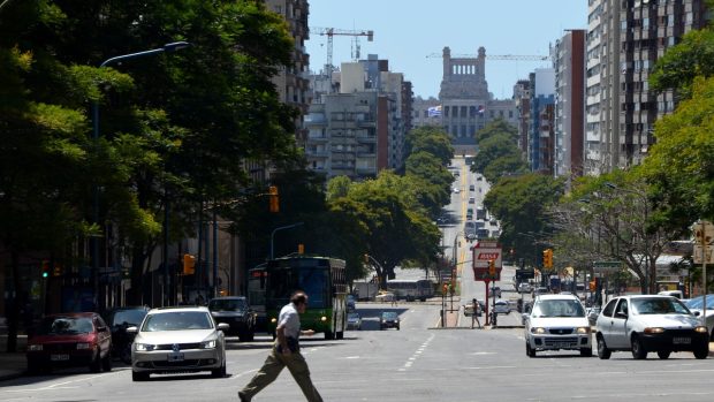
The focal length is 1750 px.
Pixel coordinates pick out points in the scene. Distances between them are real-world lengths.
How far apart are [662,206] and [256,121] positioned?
14.8 meters

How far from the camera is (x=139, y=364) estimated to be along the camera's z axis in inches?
1339

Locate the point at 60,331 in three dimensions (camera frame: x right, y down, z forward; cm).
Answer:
(-685, 301, 4031)

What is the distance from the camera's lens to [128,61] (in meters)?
56.4

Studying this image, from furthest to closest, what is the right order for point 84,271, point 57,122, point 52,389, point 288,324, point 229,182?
1. point 229,182
2. point 84,271
3. point 57,122
4. point 52,389
5. point 288,324

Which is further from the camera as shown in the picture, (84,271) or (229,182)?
(229,182)

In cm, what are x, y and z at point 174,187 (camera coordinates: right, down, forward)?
(-602, -46, 5756)

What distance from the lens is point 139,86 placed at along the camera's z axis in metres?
57.4

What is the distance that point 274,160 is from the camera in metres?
64.6

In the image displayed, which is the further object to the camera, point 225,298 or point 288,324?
point 225,298

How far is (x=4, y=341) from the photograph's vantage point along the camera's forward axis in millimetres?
60219

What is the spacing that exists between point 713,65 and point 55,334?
2369cm

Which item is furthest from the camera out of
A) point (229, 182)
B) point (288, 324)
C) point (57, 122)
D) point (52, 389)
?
point (229, 182)

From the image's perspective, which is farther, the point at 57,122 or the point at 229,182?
the point at 229,182

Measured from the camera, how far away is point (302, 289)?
59906 millimetres

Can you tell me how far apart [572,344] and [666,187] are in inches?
449

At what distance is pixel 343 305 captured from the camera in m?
66.1

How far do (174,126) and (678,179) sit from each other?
16196 mm

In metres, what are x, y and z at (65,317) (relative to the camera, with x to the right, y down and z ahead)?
(-6.81, 2.71, 40.72)

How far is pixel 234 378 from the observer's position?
112 feet

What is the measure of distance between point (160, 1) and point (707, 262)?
2192 centimetres

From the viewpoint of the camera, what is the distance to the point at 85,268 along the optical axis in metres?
51.9

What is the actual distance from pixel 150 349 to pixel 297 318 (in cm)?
975
